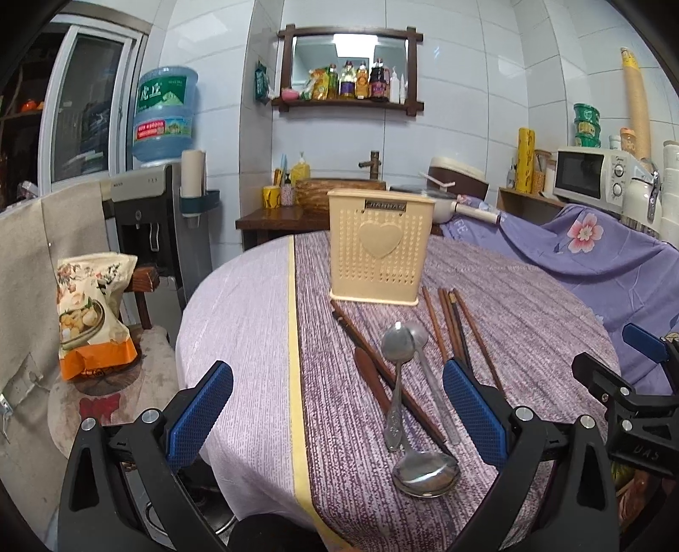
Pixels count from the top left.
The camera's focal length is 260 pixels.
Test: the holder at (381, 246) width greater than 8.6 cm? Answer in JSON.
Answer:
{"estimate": true}
